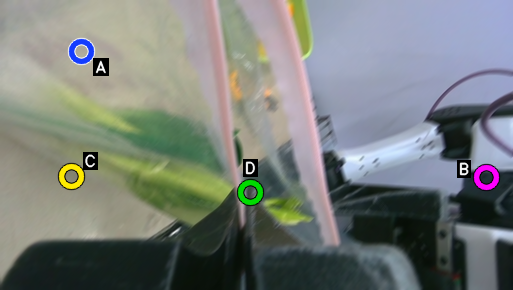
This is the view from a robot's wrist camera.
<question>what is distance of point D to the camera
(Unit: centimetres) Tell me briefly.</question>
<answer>Roughly 12.5 centimeters from the viewpoint.</answer>
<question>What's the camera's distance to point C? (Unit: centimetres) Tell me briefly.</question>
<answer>It's roughly 31.2 centimeters from the lens.</answer>
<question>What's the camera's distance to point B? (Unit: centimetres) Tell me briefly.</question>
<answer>Roughly 30.3 centimeters.</answer>
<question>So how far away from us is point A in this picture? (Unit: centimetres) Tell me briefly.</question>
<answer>Somewhere near 30.1 centimeters.</answer>
